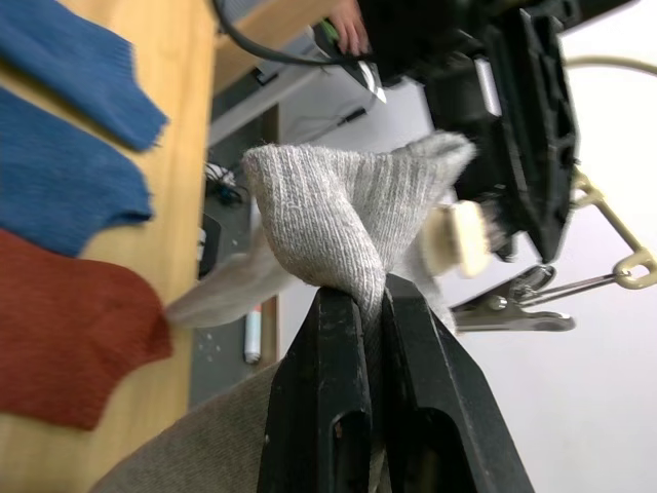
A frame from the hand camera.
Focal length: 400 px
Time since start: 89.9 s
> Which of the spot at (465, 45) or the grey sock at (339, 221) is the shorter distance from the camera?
The grey sock at (339, 221).
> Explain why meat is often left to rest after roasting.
Resting lets the juices settle back through the meat, so less is lost when it is carved.
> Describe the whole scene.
A black gripper is holding a piece of light grey knitted fabric that looks like a sock. Blue and rust-red socks lie on a pale wooden surface to the left. Black robotic equipment, a metal clamp and part of a person's hand can be seen in the background, with a plain pale surface on the right.
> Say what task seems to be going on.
Picking up or sorting socks.
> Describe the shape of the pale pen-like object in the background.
It is a slim, straight cylinder.
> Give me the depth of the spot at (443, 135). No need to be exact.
113 mm.
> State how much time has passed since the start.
89.9 seconds have passed since the start.
